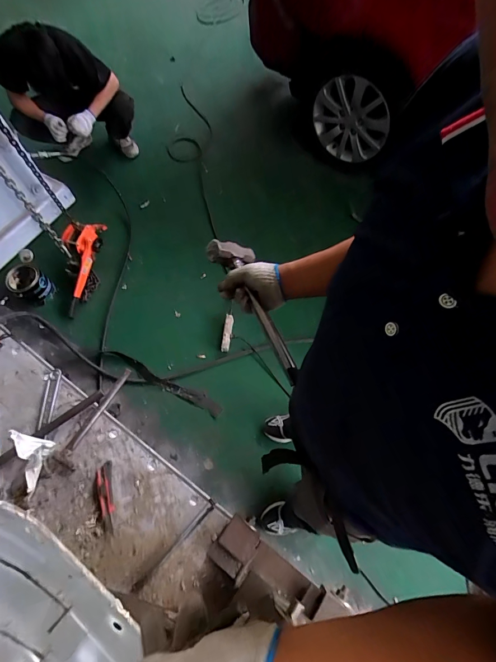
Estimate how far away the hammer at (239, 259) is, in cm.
66.8
